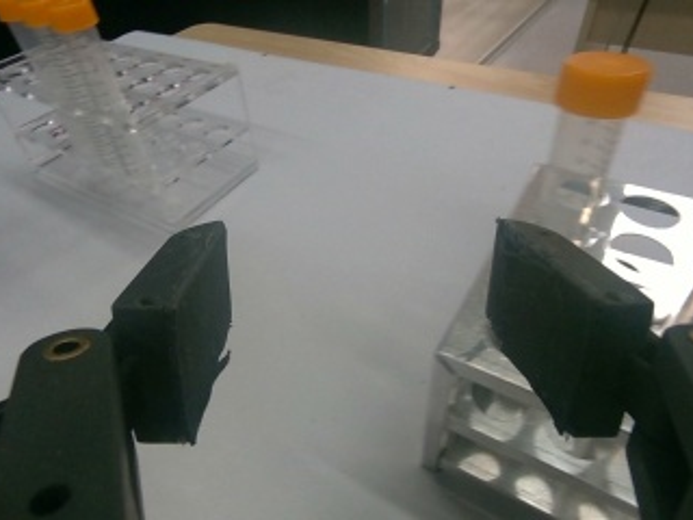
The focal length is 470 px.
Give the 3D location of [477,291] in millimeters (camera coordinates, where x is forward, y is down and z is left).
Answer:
(136, 9, -37)

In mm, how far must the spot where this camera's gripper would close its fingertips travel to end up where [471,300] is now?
41

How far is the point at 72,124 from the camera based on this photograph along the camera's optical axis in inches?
10.87

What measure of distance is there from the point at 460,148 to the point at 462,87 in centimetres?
13.7

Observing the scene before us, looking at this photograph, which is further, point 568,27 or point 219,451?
point 568,27

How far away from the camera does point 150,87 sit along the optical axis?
0.877 ft

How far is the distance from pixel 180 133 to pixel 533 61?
215.2cm

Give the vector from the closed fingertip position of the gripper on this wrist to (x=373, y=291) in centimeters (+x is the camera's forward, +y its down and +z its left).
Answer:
(12.7, 0.9, -0.9)

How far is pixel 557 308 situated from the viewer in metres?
0.081

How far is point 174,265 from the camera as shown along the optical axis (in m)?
0.081

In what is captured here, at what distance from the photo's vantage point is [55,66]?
0.246 m

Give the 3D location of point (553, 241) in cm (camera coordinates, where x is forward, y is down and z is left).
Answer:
(9.2, -0.4, -4.0)

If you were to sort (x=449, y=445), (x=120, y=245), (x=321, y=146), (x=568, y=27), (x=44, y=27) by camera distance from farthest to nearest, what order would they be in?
1. (x=568, y=27)
2. (x=321, y=146)
3. (x=120, y=245)
4. (x=44, y=27)
5. (x=449, y=445)

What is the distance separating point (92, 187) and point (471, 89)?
304mm

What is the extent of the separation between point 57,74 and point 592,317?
0.939 feet

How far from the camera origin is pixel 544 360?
85mm

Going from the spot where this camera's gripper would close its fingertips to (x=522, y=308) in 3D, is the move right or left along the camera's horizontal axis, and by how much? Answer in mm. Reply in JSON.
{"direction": "right", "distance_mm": 30}

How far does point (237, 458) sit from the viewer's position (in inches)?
7.10

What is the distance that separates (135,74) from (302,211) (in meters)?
0.132

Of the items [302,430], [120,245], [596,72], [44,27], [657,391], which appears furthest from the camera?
[120,245]

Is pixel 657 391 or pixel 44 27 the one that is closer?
pixel 657 391

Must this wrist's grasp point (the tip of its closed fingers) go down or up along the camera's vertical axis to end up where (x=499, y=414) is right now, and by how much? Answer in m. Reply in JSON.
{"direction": "down", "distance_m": 0.040}

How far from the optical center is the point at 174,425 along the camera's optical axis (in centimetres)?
7.4

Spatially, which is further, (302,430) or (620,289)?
(302,430)

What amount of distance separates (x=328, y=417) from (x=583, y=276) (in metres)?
0.137

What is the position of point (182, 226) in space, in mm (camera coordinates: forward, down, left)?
(282, -20, 100)

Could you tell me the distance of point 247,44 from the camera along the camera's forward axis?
0.552 m
